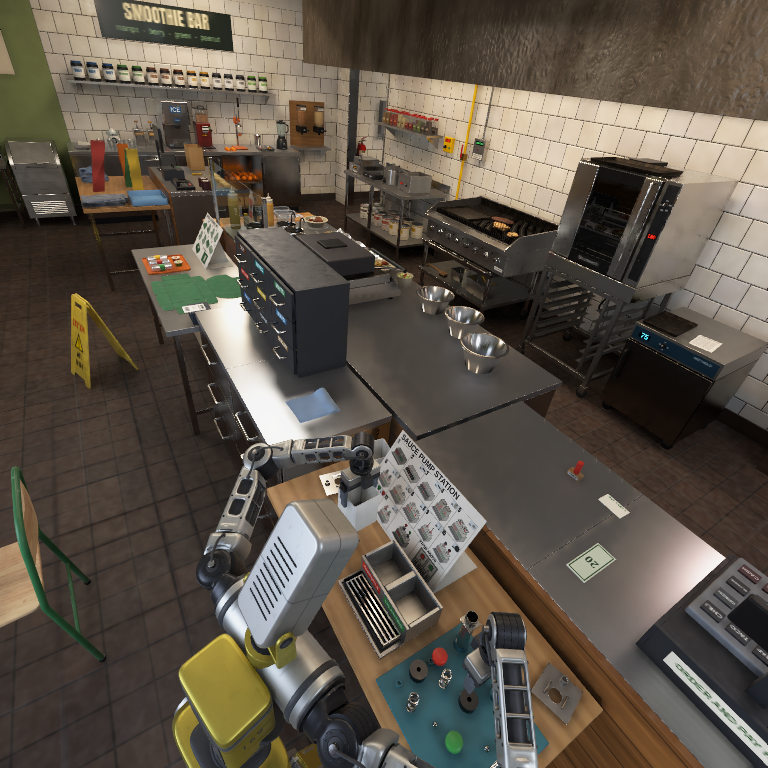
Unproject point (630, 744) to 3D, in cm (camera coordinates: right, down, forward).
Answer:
(61.2, 89.5, 107.7)

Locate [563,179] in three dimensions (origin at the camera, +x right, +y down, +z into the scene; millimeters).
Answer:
(1711, -1949, 4138)

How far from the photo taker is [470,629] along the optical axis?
3.585 feet

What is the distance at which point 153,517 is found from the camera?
7.649ft

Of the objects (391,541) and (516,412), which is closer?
(391,541)

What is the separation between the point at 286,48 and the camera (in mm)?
6404

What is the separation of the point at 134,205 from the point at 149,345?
145.2cm

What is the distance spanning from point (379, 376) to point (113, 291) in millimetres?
3692

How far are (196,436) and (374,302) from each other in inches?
57.31

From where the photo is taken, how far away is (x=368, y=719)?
0.804 meters

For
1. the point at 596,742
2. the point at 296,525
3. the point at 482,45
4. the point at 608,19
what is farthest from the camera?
the point at 482,45

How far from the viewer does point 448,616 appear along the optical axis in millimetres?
1251

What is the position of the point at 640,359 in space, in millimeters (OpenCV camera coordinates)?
(1820, -174, 3079)

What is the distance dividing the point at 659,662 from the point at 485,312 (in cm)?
397.9

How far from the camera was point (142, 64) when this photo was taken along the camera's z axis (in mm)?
5672

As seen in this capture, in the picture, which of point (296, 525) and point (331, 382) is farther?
point (331, 382)

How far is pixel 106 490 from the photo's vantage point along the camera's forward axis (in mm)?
2443

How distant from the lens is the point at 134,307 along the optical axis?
4.145m

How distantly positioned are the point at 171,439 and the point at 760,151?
433.5 cm

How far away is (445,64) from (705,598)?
12.195 ft

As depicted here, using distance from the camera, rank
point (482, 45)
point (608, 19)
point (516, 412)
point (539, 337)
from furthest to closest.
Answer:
point (539, 337), point (482, 45), point (608, 19), point (516, 412)

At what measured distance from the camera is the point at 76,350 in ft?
10.243
